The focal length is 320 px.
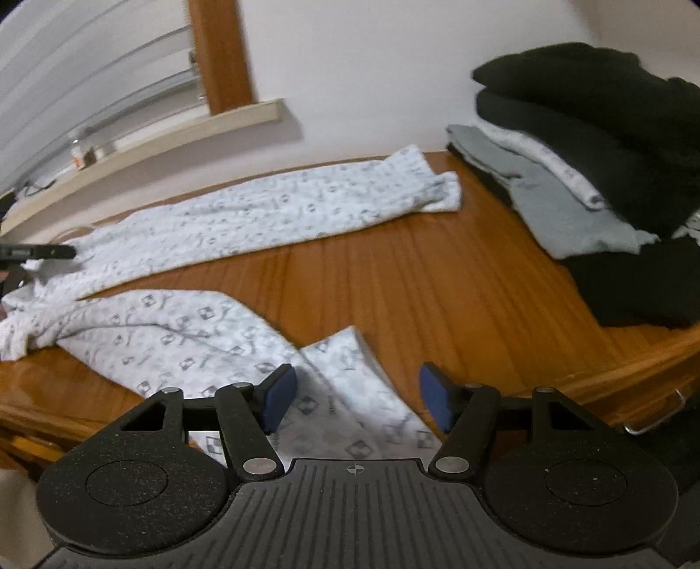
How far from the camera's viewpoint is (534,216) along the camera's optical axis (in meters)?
0.247

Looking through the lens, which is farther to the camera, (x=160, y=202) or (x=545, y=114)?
(x=160, y=202)

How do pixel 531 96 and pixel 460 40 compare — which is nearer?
pixel 531 96

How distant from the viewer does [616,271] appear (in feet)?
0.600

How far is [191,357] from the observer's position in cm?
18.2

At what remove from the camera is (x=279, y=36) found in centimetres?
35.1

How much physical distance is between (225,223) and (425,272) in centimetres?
23.1

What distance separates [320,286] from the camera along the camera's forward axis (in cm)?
24.3

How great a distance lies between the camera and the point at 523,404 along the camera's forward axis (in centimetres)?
8.4

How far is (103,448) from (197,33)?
51.1 cm

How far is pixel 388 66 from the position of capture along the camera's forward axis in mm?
394

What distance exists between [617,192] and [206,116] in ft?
1.763

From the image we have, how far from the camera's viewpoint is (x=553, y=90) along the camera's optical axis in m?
0.229

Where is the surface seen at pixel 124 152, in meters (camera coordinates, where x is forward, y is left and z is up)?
(0.387, 0.363, 0.221)

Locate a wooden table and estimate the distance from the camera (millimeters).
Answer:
(416, 272), 245 millimeters

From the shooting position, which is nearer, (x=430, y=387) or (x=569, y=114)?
(x=430, y=387)

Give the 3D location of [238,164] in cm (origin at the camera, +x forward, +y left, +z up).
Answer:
(46.6, 18.6, 20.3)

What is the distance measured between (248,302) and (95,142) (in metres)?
0.580
